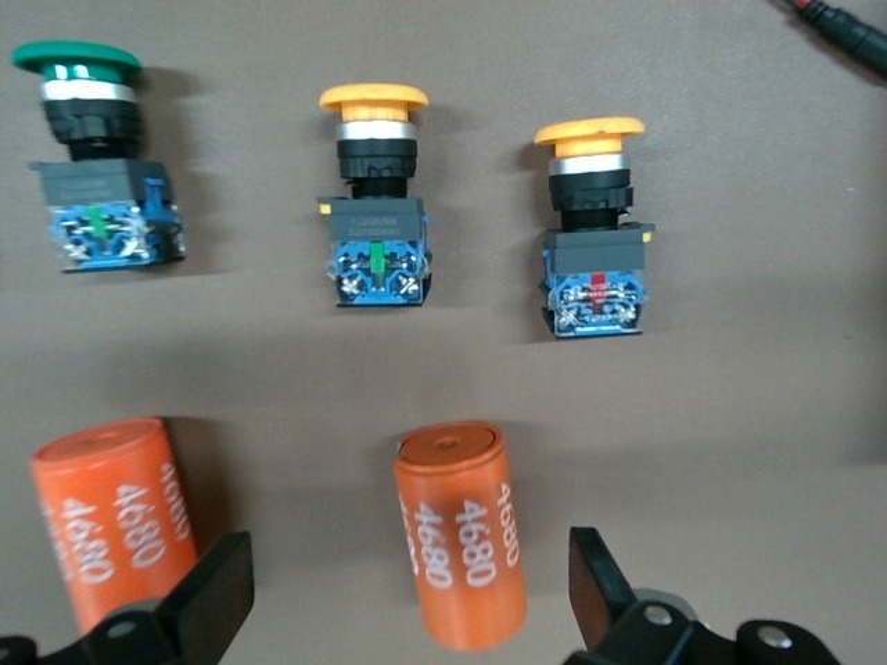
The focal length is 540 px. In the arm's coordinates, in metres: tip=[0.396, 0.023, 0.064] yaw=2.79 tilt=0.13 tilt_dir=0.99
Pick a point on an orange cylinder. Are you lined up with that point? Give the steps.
Orange cylinder: at (463, 536)
Where the gripper would land: (422, 488)
Error right in the image ≈ 0.015 m
Error up in the image ≈ -0.019 m
Image right, in the arm's axes = (cos(yaw), sin(yaw)) = (cos(2.79), sin(2.79)) = (-0.939, 0.344)
Image up, in the arm's axes = (-sin(yaw), cos(yaw)) = (-0.344, -0.939)
Move = error right * image right + error up * image up = 0.015 * (-0.939, 0.344) + (-0.019) * (-0.344, -0.939) = (-0.008, 0.023) m
Goal = tip + move = (0.396, 0.023) + (-0.008, 0.023) = (0.388, 0.046) m
Distance to move = sqrt((-0.008)^2 + 0.023^2) = 0.024 m
Lined up (within 0.02 m)? 0.024 >= 0.02, so no
